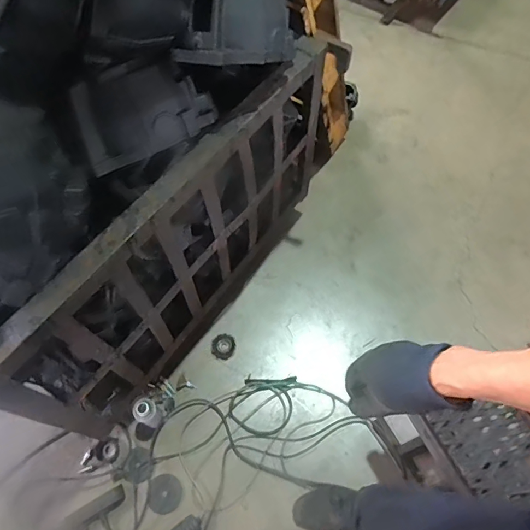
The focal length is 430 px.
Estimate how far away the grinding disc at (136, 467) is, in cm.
117.5
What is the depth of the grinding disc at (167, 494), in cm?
115.1
